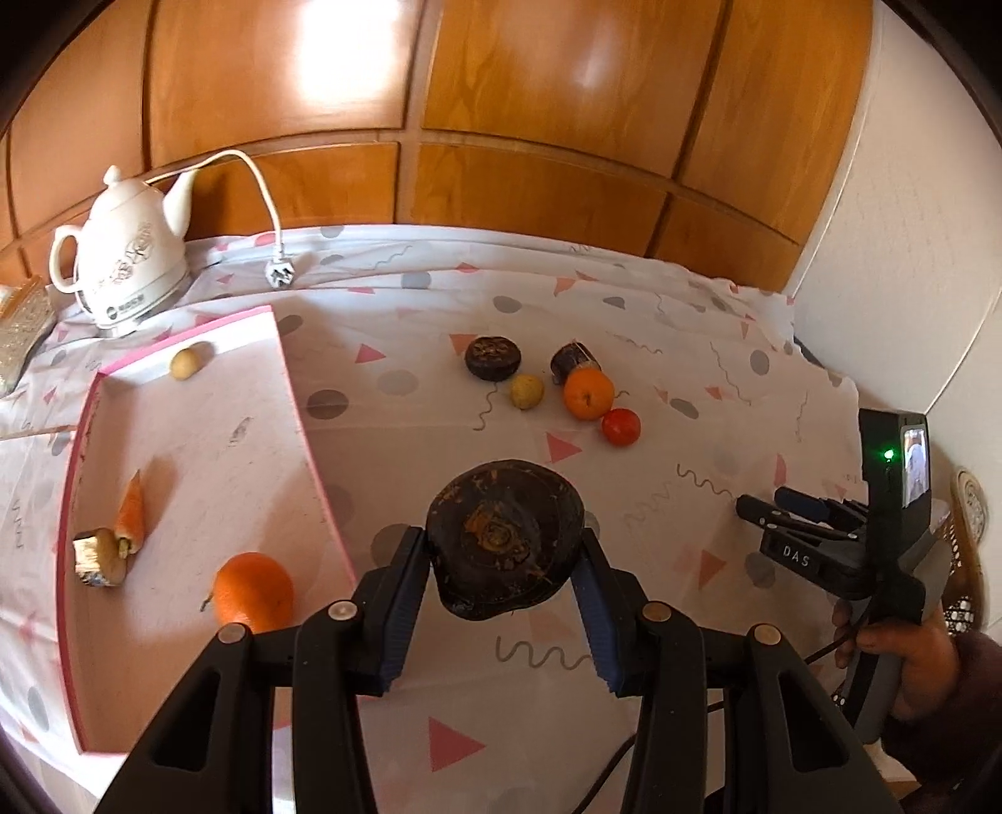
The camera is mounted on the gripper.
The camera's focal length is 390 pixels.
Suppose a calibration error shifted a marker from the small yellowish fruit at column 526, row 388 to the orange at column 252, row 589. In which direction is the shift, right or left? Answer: left
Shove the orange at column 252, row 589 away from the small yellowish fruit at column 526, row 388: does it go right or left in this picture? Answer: left
